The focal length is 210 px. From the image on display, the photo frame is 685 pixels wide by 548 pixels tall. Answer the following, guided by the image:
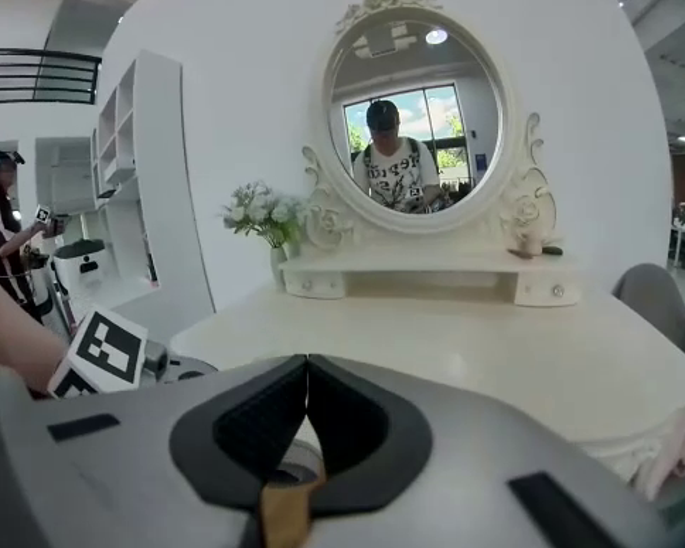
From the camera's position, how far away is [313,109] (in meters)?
0.491

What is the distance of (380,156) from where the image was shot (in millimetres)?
512

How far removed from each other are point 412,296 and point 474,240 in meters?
0.204

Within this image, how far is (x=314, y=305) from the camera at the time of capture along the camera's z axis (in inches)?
20.66

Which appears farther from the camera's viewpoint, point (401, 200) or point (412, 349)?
point (401, 200)

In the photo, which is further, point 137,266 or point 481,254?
point 137,266

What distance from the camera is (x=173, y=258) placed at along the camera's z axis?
0.769 meters

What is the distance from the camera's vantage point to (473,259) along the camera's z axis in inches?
17.44

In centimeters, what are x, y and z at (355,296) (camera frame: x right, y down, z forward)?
(3.4, 5.8, 54.9)

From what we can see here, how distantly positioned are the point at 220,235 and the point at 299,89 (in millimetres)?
650

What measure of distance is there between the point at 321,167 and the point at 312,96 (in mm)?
214

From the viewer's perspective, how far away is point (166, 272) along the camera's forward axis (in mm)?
743

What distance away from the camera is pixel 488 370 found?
277 millimetres

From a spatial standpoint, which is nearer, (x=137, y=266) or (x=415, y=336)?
(x=415, y=336)

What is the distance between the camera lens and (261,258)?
756 millimetres

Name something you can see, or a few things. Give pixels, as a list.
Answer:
- round mirror (415, 123)

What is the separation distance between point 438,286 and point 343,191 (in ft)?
1.146

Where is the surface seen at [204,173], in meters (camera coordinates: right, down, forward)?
(-0.588, -0.429, 0.737)
